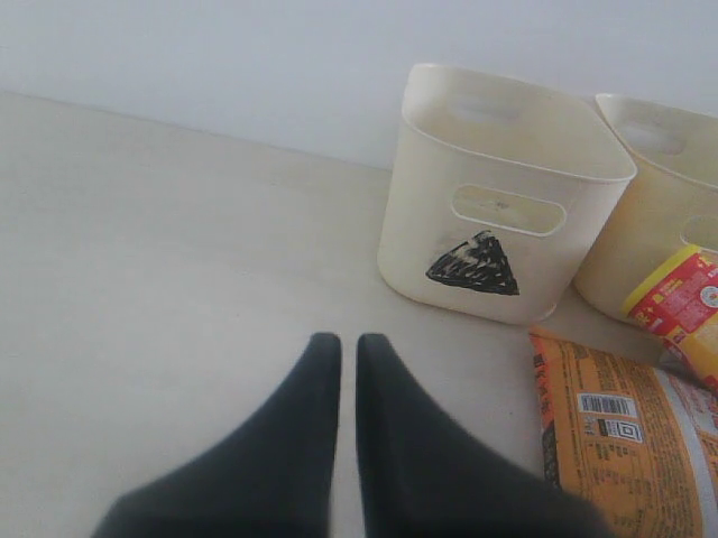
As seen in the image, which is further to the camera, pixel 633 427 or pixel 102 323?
pixel 102 323

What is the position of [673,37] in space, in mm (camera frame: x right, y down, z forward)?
(328, -214, 578)

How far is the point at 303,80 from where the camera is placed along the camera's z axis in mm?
641

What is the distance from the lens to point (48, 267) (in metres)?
0.425

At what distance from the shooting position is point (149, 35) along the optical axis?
24.96 inches

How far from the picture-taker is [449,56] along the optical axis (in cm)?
61.0

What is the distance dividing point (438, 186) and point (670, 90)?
37.6 cm

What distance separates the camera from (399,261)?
0.456 meters

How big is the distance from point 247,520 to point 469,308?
420mm

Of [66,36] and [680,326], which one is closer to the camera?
[680,326]

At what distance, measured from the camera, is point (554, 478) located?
0.315m

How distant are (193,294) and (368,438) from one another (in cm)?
36.5

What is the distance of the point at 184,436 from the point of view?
0.321 metres

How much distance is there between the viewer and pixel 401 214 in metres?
0.439

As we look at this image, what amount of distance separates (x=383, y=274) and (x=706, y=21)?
0.425 metres

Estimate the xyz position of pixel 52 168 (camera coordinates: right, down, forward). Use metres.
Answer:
(-0.301, -0.075, 0.551)

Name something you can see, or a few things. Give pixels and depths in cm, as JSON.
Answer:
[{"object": "orange packet", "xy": [628, 438], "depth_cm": 32.2}]
